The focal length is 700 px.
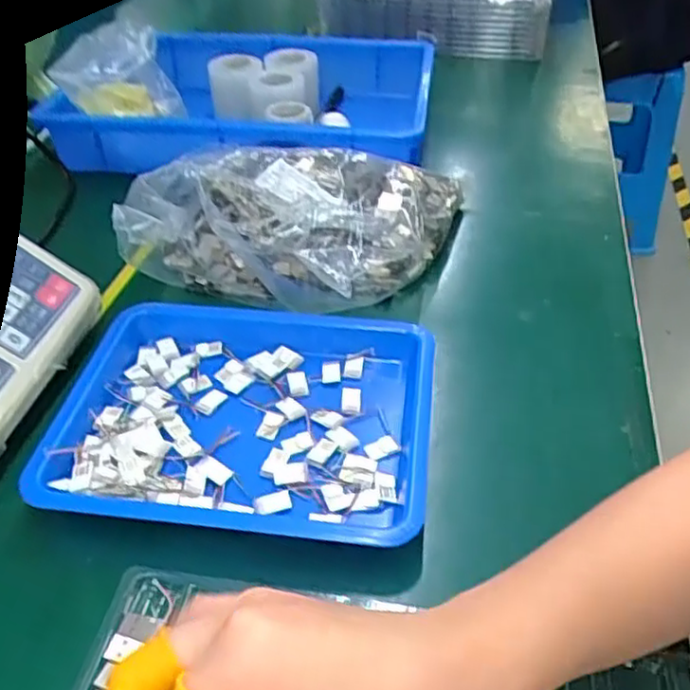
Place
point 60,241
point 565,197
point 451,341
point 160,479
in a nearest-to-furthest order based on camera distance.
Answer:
point 160,479
point 451,341
point 565,197
point 60,241

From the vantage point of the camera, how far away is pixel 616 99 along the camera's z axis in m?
1.769

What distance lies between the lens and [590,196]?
613mm

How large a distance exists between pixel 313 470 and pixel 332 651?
0.188m

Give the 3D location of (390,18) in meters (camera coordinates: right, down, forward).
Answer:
(0.060, -0.435, 0.935)

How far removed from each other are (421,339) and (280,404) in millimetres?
101

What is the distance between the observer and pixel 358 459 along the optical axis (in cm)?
40.7

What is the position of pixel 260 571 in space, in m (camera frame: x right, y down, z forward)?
(-0.043, 0.114, 0.354)

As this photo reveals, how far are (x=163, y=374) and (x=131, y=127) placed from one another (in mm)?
295

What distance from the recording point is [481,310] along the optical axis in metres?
0.521

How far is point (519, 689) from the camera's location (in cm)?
22.8

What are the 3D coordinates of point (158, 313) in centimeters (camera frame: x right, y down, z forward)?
(-13.0, -2.2, 49.0)

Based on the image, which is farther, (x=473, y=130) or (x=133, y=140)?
(x=473, y=130)

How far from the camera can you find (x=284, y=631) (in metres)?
0.216

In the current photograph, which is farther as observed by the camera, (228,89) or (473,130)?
(473,130)

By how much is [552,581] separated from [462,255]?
37.4 centimetres

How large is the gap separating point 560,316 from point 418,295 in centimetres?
10.7

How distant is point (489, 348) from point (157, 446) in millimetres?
234

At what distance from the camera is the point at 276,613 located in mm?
221

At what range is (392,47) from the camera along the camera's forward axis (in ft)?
2.586

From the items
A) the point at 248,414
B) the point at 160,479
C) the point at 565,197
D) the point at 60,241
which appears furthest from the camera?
the point at 60,241

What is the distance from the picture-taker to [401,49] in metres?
0.788

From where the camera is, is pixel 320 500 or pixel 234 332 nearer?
pixel 320 500
